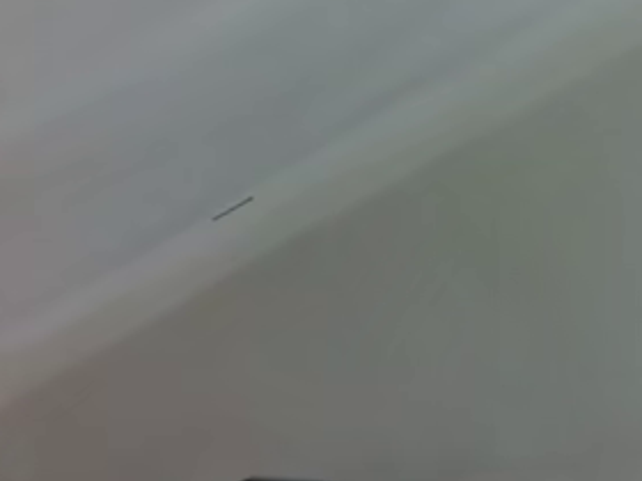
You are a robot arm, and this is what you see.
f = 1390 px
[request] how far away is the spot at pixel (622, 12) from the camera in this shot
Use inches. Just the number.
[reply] 54.8
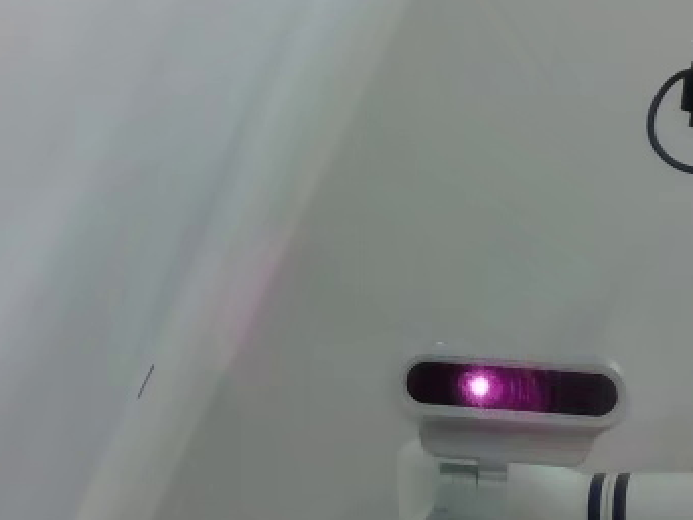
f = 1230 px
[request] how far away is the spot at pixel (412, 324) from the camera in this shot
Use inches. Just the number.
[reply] 72.9
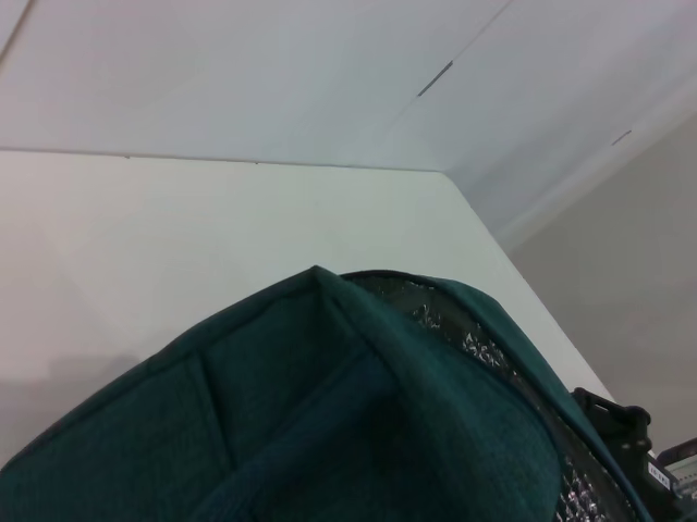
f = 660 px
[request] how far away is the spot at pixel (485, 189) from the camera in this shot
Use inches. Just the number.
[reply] 42.2
